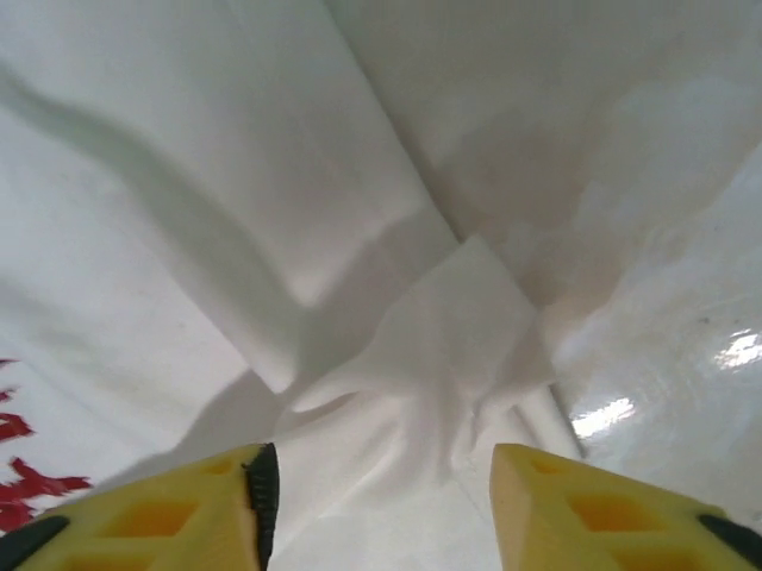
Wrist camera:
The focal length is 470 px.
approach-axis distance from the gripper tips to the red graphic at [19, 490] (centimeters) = 6.2
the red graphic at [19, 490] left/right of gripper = left
